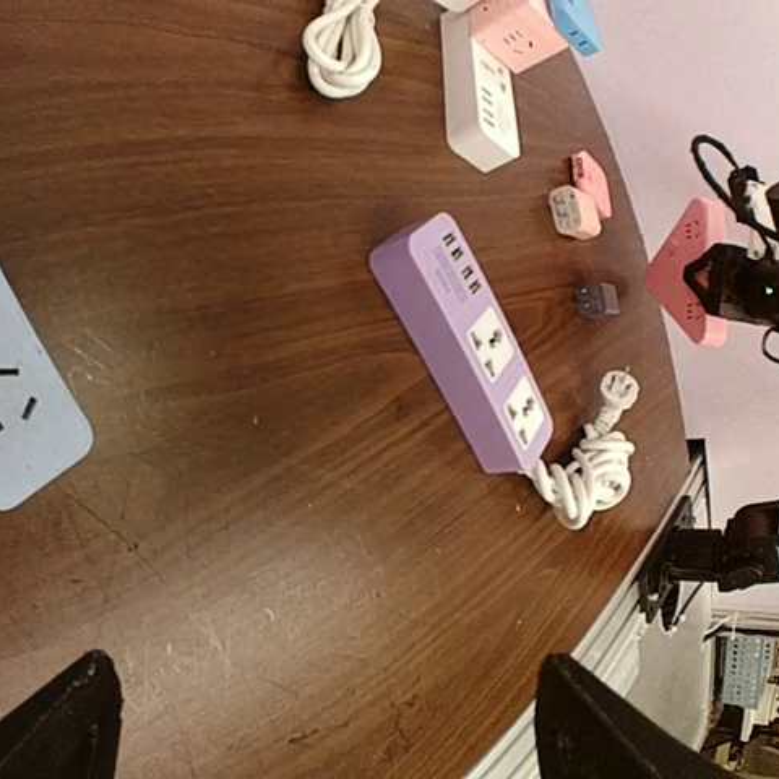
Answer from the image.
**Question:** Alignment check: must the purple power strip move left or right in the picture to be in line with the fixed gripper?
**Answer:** left

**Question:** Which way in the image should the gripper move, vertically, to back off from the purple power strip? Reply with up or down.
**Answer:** down

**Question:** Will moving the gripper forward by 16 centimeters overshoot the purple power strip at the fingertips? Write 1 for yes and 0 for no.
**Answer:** 0

